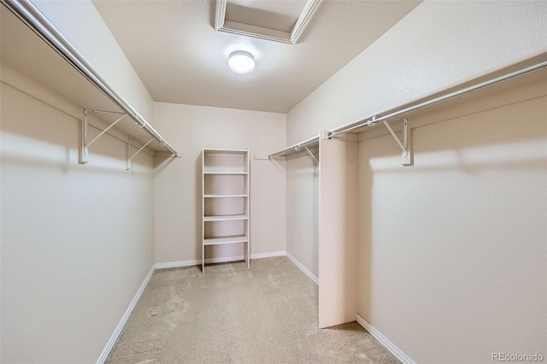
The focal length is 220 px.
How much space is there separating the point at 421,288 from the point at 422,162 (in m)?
0.83

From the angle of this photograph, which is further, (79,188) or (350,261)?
(350,261)

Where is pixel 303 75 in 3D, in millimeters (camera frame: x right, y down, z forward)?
(334, -1172, 2393)

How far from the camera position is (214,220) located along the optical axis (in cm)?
314

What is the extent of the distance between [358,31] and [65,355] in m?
2.78

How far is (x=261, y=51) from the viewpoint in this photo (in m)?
1.93

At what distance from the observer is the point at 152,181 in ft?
10.3

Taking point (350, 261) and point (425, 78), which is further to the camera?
point (350, 261)

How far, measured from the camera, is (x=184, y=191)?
3.33 meters

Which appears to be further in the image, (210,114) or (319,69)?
(210,114)

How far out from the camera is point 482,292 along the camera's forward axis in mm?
1132

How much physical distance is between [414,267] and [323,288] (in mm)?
776

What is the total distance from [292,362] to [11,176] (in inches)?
76.2

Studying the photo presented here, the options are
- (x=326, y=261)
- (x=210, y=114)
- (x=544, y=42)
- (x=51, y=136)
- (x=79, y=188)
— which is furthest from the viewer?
(x=210, y=114)

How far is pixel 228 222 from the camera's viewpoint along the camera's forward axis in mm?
3516

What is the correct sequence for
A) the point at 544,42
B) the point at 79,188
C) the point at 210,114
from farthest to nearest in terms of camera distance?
the point at 210,114, the point at 79,188, the point at 544,42

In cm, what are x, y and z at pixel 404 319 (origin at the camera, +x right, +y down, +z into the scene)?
(94, 98, 155)

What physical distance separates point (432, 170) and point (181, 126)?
10.5 ft

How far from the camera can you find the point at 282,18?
158cm

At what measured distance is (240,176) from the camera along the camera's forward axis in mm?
3557

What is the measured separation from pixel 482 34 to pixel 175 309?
310cm

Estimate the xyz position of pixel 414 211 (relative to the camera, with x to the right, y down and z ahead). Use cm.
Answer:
(97, 20, 150)

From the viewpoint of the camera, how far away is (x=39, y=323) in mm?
1004
